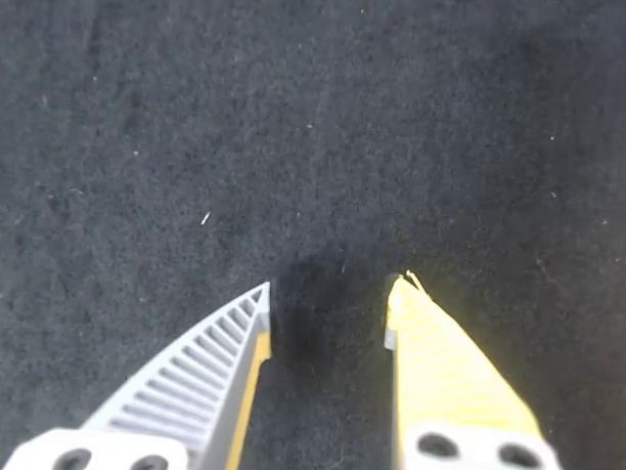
Q1. Report the point-to-point distance between the surface at (2, 19) and the surface at (255, 61).
A1. 7.4 cm

Q2. Work out how far the surface at (482, 195) is from the camera's viewpoint.
A2. 14.2 cm

Q3. The surface at (68, 87) to the surface at (613, 387), how far?
A3. 18.6 cm

Q4. Estimate, in the real 3D scene, the distance from the surface at (608, 156) to the surface at (215, 102).
A4. 12.1 cm

Q5. Say the depth of the surface at (255, 61).
A5. 13.7 cm

Q6. Estimate depth: the surface at (68, 87).
A6. 13.3 cm

Q7. depth from camera for the surface at (2, 19)
A7. 13.1 cm

